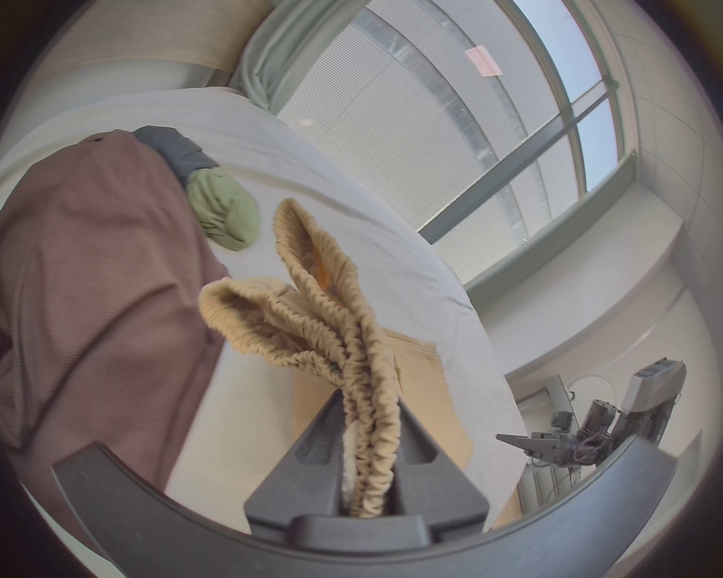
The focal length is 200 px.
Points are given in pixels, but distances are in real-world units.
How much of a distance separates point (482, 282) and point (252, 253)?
186.8cm

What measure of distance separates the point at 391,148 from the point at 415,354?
1.182 metres

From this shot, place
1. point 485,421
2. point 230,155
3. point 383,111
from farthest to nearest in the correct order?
point 383,111
point 485,421
point 230,155

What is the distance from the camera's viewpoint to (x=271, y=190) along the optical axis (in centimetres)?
34.5

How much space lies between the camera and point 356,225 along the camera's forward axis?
0.534 meters

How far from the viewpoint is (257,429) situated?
13.5cm

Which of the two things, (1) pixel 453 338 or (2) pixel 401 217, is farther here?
(2) pixel 401 217

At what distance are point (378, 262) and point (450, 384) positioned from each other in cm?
34.7

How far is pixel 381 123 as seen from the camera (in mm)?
900

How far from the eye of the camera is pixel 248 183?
306mm

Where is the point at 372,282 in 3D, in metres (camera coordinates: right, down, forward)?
(0.023, -0.016, 0.416)

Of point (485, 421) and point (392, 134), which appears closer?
point (485, 421)

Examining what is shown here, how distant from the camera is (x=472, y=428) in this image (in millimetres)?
360

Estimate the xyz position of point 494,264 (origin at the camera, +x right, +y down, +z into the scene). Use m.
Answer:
(1.231, -0.233, 1.578)

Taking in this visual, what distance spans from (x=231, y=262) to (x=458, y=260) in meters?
1.731

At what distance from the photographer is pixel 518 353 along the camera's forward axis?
1485mm

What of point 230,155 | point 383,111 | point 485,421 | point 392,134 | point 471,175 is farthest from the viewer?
point 471,175

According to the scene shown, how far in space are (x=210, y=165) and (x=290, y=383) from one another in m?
0.305

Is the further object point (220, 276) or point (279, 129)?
point (279, 129)

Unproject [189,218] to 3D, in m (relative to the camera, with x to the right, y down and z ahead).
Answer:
(-0.188, -0.078, 0.162)

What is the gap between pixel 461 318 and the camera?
81.5cm

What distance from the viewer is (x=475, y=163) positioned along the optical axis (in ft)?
3.590

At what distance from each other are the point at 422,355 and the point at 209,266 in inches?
15.06
